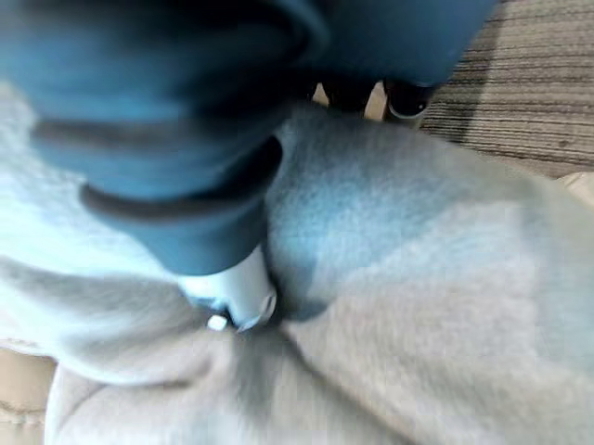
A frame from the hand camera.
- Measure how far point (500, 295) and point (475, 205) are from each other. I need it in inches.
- Straight line: 1.1 in.
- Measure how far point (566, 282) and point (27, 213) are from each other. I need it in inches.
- Straight line: 5.7 in.
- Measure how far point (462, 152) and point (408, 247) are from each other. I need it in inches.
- Straight line: 1.3 in.
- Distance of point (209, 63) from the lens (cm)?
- Its depth is about 4.6 cm.
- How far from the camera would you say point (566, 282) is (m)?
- Somewhere near 0.086 m.
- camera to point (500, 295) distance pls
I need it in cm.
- Depth: 8.9 cm.
